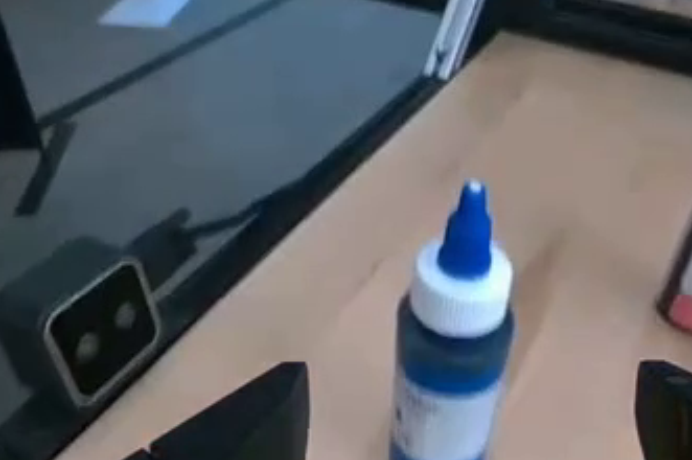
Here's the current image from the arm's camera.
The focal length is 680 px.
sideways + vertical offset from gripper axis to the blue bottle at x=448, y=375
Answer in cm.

0.1 cm to the left, 4.1 cm down

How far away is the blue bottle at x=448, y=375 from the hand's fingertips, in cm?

8.7 cm

